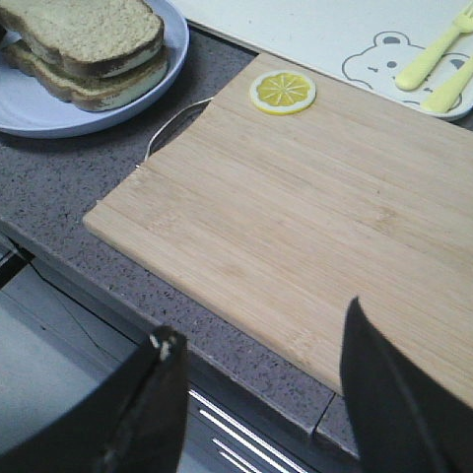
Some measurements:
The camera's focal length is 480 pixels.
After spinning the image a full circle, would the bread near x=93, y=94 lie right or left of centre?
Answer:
left
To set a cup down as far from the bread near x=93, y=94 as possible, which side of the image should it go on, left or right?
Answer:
right
